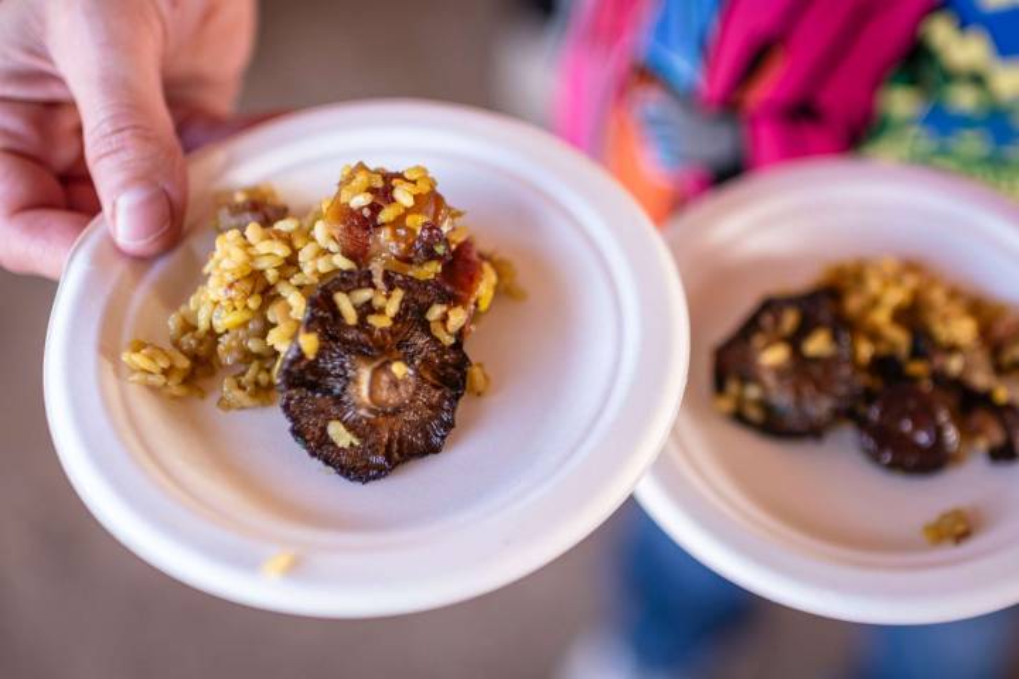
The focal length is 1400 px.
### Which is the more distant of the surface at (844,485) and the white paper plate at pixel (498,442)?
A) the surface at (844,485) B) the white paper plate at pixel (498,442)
A

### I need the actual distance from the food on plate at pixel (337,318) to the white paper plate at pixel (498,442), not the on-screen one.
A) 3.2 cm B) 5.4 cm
B

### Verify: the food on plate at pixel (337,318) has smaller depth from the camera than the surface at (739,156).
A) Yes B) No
A

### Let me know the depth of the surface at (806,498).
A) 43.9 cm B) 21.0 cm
A

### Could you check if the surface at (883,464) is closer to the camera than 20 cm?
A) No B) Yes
A

